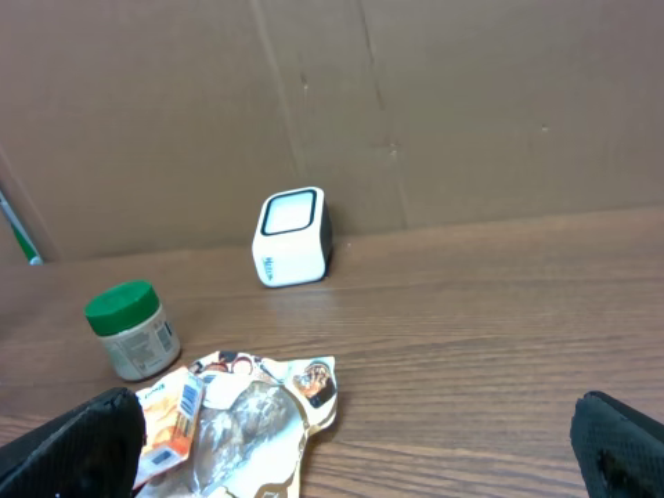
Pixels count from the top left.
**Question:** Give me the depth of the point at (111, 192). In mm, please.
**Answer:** 834 mm

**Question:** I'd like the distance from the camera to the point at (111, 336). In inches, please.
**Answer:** 17.4 in

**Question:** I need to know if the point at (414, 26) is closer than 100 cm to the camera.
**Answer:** Yep

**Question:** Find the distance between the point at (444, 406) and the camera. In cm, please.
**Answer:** 32.9 cm

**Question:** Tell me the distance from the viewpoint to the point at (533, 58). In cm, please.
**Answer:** 49.1 cm

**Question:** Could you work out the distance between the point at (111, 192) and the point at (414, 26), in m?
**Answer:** 0.607 m

